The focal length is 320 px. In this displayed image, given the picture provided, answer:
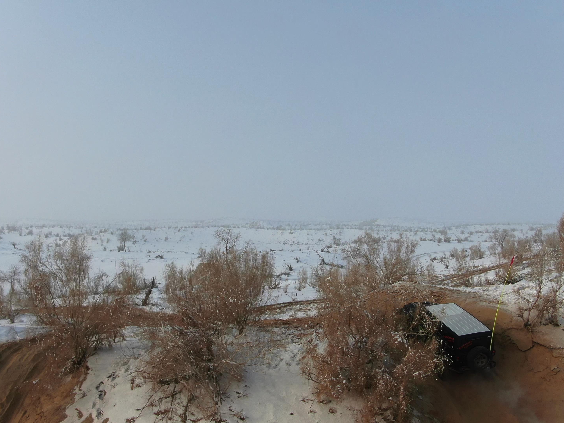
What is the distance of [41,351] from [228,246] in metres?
6.12

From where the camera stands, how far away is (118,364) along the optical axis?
703 cm

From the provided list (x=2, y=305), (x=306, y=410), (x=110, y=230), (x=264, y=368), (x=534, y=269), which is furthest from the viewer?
(x=110, y=230)

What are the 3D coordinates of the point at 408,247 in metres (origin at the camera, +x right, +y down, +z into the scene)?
(6.51, 1.88, 16.80)

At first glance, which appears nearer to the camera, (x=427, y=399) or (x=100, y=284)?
(x=427, y=399)

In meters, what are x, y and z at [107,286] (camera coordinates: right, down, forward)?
(-4.91, 2.12, 8.60)

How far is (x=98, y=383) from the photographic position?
6.69 m

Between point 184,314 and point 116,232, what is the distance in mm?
49909

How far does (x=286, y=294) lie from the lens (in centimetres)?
1515

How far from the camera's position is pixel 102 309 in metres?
7.32

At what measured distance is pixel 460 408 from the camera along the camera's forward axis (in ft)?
21.7

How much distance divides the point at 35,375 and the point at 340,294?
7.73 metres

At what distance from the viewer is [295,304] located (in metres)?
13.0

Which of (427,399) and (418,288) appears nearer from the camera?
(427,399)

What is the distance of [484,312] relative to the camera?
30.0ft

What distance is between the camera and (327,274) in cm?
848

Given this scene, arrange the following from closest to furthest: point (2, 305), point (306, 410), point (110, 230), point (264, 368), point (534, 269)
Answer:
point (306, 410) → point (264, 368) → point (534, 269) → point (2, 305) → point (110, 230)

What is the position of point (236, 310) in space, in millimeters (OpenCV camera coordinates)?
(-1112, 2377, 7454)

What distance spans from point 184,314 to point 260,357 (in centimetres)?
197

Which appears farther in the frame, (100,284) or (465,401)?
(100,284)

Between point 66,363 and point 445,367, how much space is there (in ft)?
28.5

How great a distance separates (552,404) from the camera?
6598 mm

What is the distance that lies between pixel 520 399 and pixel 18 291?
678 inches
